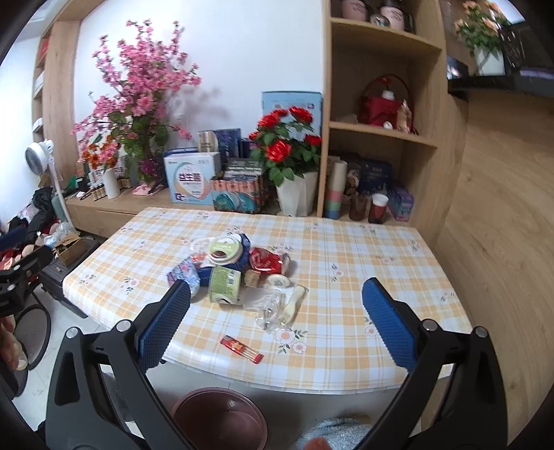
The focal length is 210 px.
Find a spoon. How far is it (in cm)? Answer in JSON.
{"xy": [297, 295], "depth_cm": 45.7}
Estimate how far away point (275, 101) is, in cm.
86.2
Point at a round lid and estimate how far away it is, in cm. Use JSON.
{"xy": [223, 251], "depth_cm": 50.3}
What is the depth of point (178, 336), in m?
0.36
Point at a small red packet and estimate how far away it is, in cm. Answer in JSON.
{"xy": [241, 349], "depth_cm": 35.0}
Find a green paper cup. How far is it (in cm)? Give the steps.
Position in the image: (225, 285)
Endpoints: (208, 285), (240, 285)
Apparent size = 240 − 208 = 32 px
Physical size ≈ 6.2 cm
Distance from the camera = focal length × physical size / apparent size = 210 × 6.2 / 32 = 40.7 cm
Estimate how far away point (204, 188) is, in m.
0.92
